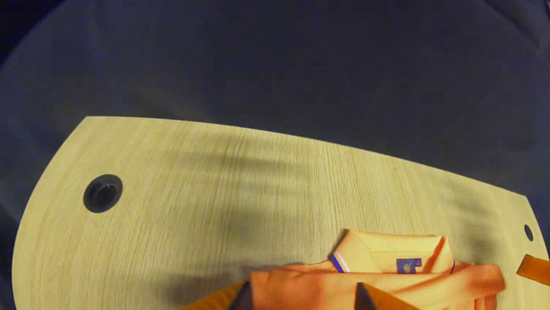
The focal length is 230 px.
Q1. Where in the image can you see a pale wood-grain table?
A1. (190, 183)

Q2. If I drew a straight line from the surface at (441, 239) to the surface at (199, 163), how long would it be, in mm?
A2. 339 millimetres

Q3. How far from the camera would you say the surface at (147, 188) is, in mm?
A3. 242 millimetres

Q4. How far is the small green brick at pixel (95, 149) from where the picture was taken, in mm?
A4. I can't tell, because I don't see any small green brick.

